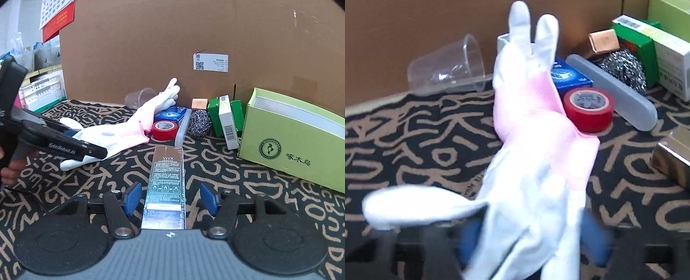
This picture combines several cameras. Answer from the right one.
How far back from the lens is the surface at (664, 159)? 18.5 cm
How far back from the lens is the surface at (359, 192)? 19.9 cm
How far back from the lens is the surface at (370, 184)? 20.5 cm
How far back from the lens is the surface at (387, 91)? 32.5 cm
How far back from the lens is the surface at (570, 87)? 26.2 cm
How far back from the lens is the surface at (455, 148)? 23.3 cm
